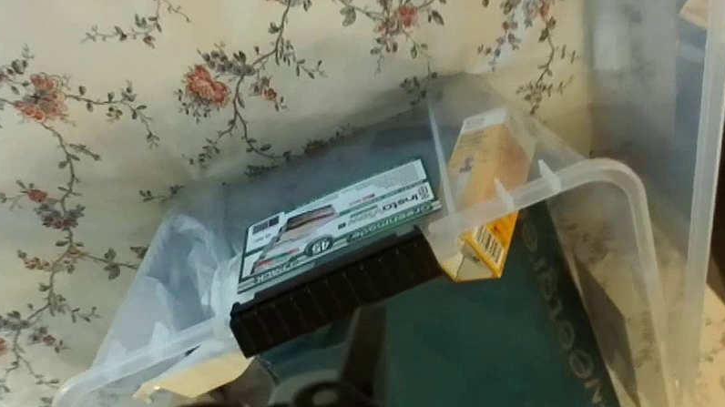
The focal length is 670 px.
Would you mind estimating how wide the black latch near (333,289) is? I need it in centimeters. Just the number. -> 3.4
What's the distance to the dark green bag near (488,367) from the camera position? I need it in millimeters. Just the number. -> 524
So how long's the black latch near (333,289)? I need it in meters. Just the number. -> 0.125
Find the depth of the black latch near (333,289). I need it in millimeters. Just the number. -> 386
